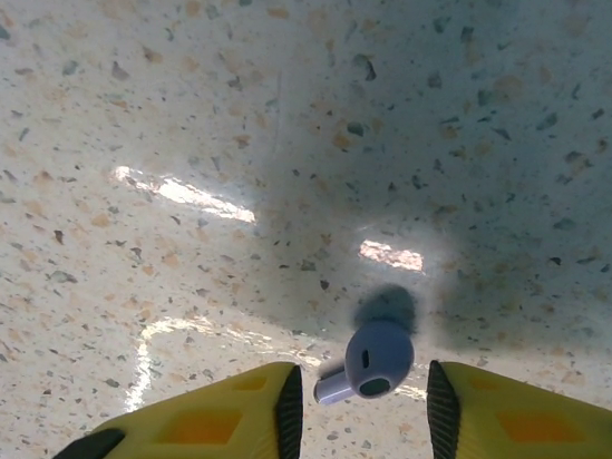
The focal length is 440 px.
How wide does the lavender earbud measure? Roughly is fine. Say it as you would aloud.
Twelve millimetres

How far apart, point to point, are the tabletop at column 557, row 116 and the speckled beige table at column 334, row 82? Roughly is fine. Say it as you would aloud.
Thirty-seven millimetres

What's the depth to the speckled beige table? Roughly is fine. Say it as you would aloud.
Seventy-three millimetres

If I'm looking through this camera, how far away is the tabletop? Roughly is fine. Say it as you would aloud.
Seventy-one millimetres

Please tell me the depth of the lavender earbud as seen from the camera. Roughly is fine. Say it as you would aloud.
Eighty-eight millimetres

